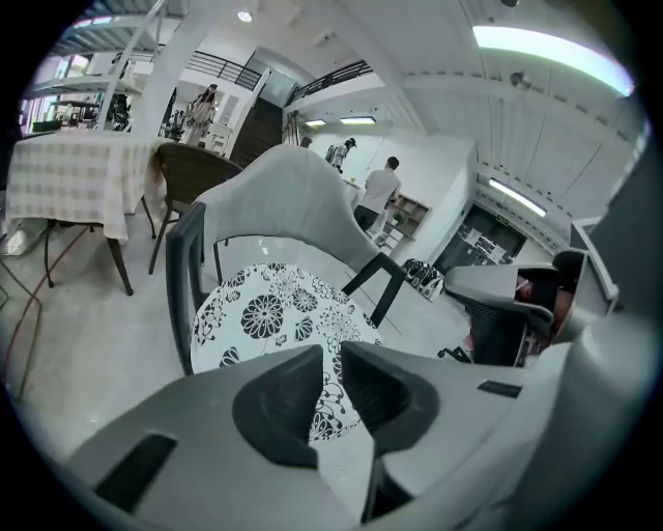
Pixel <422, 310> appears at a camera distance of 1.82 meters.
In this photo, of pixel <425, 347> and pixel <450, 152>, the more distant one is pixel <450, 152>.
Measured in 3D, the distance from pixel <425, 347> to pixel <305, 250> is 1.51 meters.
